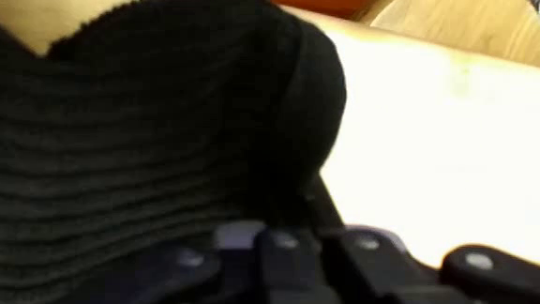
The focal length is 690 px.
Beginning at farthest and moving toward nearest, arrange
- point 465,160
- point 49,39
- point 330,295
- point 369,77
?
1. point 465,160
2. point 369,77
3. point 49,39
4. point 330,295

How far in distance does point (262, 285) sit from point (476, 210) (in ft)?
0.856

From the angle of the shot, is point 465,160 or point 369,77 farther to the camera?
point 465,160

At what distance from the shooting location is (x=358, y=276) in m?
0.122

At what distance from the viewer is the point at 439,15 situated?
76.9 centimetres

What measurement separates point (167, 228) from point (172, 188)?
0.037ft

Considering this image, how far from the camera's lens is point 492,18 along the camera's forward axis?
820 mm

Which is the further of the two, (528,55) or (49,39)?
(528,55)

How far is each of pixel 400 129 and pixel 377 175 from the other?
0.076ft

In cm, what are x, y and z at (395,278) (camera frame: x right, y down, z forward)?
(2.1, 2.1, 12.1)

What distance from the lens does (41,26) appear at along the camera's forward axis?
0.728 ft

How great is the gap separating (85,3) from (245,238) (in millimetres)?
126

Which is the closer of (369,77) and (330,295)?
(330,295)

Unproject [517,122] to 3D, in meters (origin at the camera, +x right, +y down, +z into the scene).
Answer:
(0.117, -0.014, 0.353)

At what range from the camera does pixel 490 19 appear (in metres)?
0.818

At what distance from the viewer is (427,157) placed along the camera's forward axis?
0.328 m

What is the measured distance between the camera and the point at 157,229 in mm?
185

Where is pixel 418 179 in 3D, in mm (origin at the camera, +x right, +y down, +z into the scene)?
(66, 13, 329)

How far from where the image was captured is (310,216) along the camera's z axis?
5.71 inches

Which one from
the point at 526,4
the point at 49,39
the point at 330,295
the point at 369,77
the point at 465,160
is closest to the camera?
the point at 330,295

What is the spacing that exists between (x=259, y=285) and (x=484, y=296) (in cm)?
3.8

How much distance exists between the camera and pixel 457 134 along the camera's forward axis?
33.4 centimetres

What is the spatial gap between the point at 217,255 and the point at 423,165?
22.1cm
